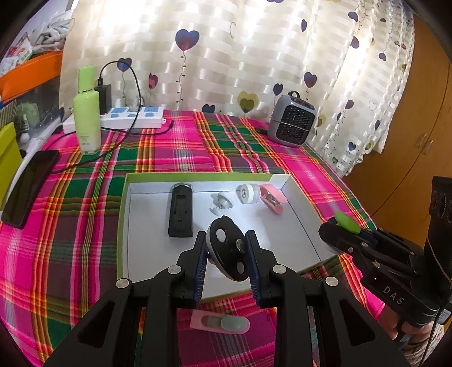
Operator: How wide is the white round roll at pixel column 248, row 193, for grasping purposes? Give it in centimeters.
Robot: Around 3.0 cm
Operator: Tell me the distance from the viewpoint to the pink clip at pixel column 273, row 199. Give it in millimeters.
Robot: Around 247 mm
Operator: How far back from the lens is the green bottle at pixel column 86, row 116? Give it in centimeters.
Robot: Around 18.8 cm
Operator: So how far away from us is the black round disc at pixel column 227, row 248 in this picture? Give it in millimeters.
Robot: Around 105 mm
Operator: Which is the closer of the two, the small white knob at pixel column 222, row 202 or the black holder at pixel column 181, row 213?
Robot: The black holder
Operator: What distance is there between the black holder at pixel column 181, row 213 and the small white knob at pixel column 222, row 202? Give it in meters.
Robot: Around 0.056 m
